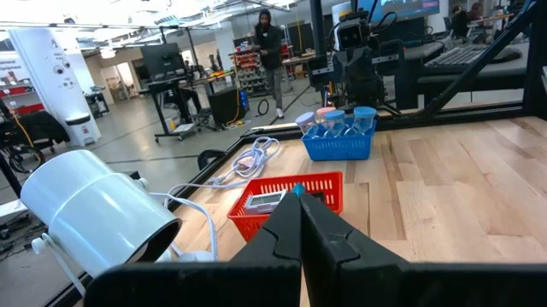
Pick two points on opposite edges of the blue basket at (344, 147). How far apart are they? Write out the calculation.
True size ≈ 13.9 cm
Edge pixels: (309, 155), (372, 139)
Size in the image = √((372 - 309)² + (155 - 139)²) = 65 px
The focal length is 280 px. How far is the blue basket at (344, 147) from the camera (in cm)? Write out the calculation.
Distance = focal length × true size / size in the image = 280 × 13.9 / 65 = 59.9 cm
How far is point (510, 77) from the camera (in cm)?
80.6
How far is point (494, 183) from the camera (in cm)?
41.3
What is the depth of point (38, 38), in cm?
408.9
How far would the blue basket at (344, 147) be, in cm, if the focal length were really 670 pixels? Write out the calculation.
Distance = focal length × true size / size in the image = 670 × 13.9 / 65 = 143.3 cm
